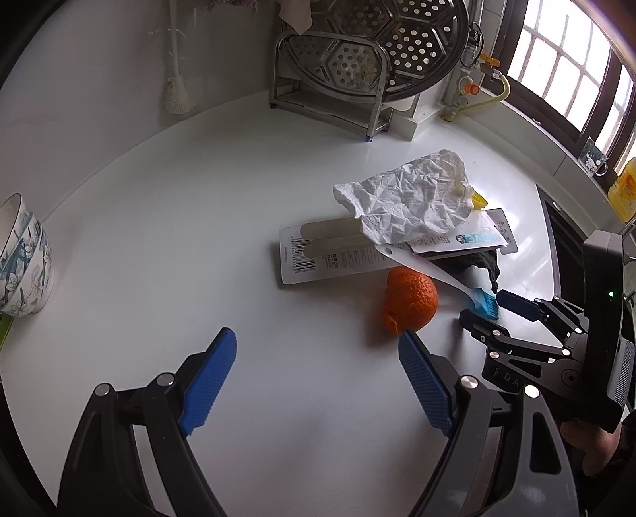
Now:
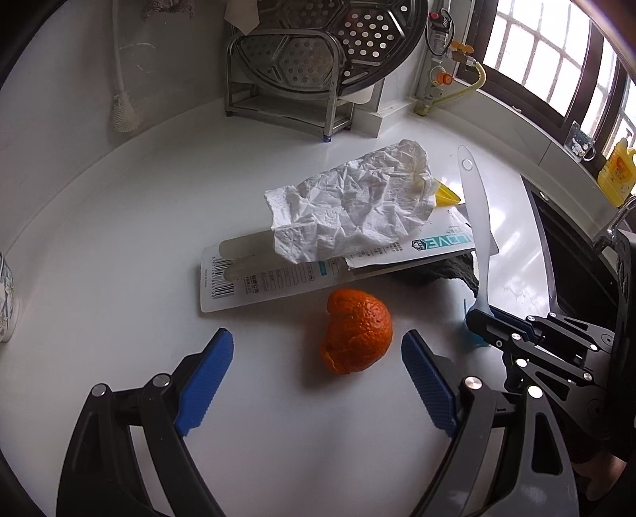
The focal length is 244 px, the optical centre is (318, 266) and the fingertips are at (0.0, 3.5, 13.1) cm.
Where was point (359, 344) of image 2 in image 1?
[417, 308]
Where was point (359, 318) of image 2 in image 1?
[417, 288]
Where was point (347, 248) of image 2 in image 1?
[413, 235]
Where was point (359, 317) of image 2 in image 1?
[416, 288]
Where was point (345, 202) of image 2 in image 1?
[405, 200]
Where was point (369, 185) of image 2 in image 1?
[422, 187]
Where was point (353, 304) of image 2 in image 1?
[411, 278]
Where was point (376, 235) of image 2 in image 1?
[433, 226]
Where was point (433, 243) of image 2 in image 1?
[471, 239]
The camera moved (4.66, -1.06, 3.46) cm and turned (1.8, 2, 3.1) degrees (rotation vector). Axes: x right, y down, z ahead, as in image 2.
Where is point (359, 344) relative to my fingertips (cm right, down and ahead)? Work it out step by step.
In image 1: (417, 308)
Lens distortion: too large to triangulate
Depth by eye: about 12.2 cm
Right of the camera: about 2.2 cm
Down from the camera: about 4.1 cm
Offset = (right, down, depth) - fingertips = (2.2, 4.1, 12.2) - (0.0, 3.5, 13.1) = (2.2, 0.6, -0.9) cm
Between the fingers? maybe
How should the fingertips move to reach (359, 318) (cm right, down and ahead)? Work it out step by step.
In image 1: (417, 288)
Lens distortion: too large to triangulate
Depth by eye: about 12.7 cm
Right of the camera = (x - centre x) * depth / focal length = (359 - 318) * 12.7 / 244 = 2.1 cm
Down from the camera = (y - centre y) * depth / focal length = (318 - 266) * 12.7 / 244 = 2.7 cm
Offset = (right, down, depth) - fingertips = (2.1, 2.7, 12.7) - (0.0, 3.5, 13.1) = (2.1, -0.8, -0.4) cm
Between the fingers? maybe
